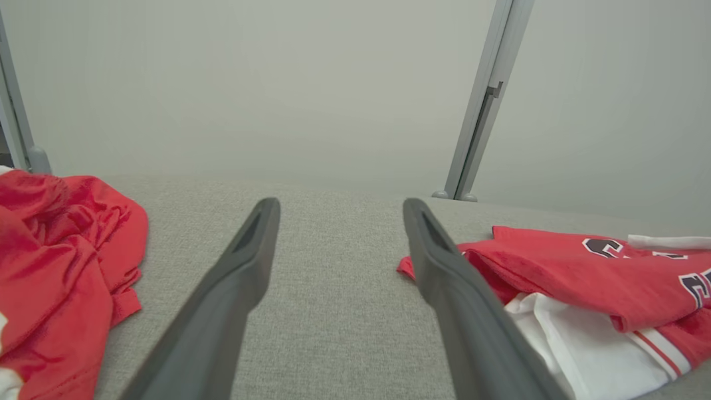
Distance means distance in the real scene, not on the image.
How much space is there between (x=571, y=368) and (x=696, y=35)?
0.795m

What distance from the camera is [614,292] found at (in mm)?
226

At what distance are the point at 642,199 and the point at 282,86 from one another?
2.931 feet

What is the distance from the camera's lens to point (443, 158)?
2.426 feet

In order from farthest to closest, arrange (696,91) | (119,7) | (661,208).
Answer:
1. (661,208)
2. (696,91)
3. (119,7)

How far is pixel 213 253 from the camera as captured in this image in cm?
29.6

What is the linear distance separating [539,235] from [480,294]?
310 mm

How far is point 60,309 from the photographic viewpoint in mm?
201

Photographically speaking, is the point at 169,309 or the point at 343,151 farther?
the point at 343,151

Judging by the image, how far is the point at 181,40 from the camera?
612 millimetres

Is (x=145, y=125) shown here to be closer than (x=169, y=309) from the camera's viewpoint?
No

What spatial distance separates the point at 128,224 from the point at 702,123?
3.548 ft

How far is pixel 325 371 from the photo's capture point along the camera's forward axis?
213 mm

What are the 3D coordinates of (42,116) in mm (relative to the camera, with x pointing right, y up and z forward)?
(-692, 184, 681)

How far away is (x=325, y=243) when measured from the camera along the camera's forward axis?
0.328 m

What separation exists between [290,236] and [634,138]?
0.805m

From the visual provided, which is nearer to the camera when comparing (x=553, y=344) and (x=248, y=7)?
(x=553, y=344)

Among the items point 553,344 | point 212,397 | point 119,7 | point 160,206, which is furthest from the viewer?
point 119,7

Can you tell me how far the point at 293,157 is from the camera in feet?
2.413

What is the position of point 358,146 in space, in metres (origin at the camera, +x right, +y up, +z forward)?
(0.008, 0.120, 0.723)

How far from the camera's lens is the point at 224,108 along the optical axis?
67.9 centimetres

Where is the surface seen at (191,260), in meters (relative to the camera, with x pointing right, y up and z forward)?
(-0.143, -0.053, 0.286)

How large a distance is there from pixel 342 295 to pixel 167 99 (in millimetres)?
625
